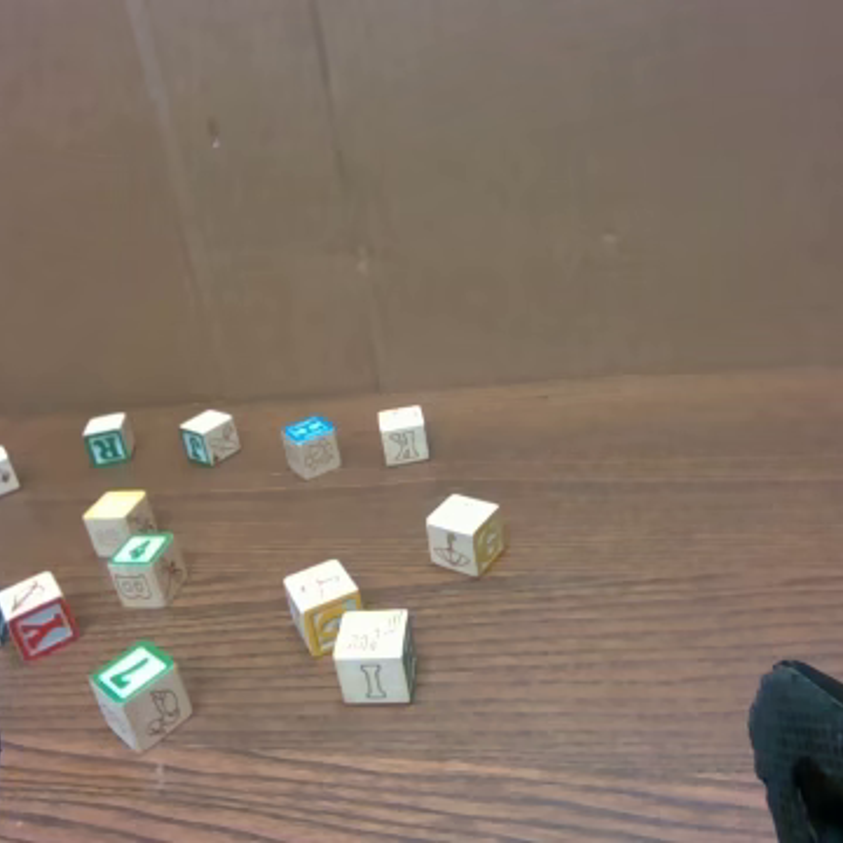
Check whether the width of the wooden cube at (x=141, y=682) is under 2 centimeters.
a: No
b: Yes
a
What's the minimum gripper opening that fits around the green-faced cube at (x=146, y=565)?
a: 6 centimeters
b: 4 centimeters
b
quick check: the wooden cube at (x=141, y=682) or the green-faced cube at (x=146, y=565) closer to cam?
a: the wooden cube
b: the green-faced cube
a
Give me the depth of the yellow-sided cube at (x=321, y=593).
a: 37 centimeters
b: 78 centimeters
a
